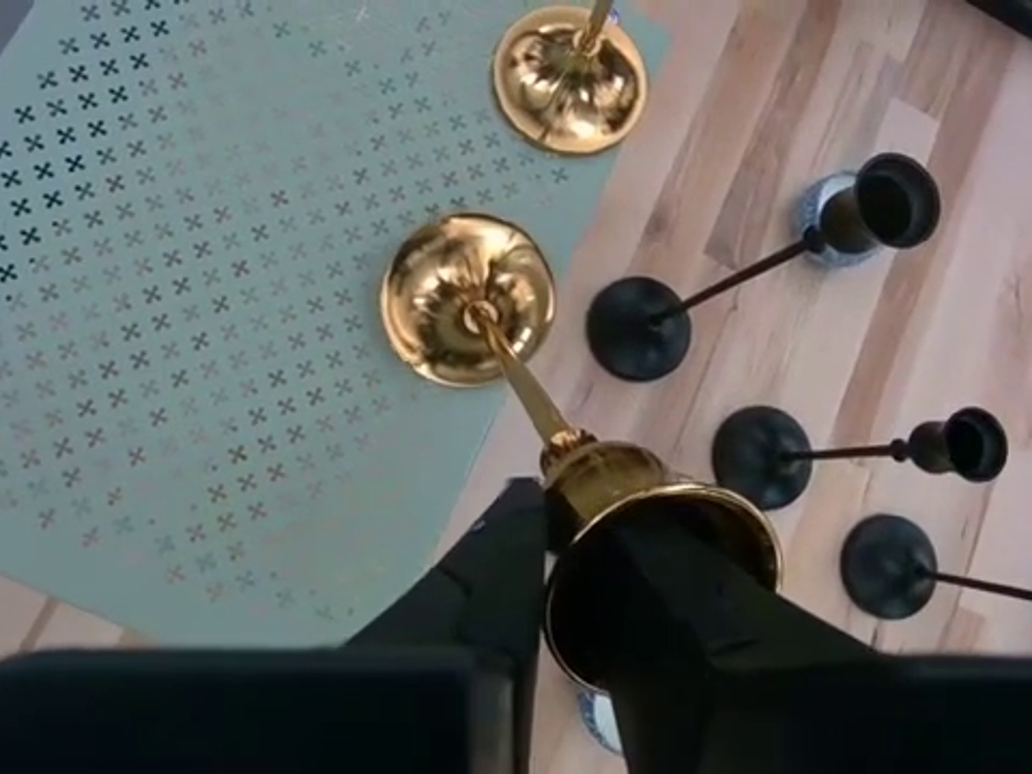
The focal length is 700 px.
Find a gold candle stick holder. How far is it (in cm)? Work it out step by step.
Location: (568, 61)
Endpoints: (503, 113), (636, 47)
Size in the image = √((636 − 503)² + (113 − 47)²) = 148 px
True size ≈ 6.5 cm
Depth = focal length × true size ÷ size in the image = 700 × 6.5 ÷ 148 = 30.7 cm
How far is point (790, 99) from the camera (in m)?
0.49
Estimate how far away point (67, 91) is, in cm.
26.2
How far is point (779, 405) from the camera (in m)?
0.46
